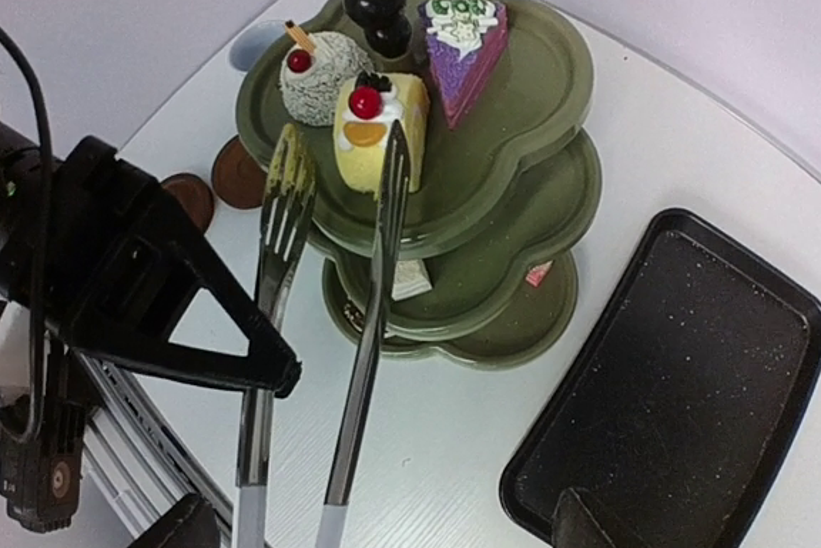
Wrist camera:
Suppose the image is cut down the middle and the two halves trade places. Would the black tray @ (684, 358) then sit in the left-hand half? yes
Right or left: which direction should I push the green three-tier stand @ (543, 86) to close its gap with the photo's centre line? left
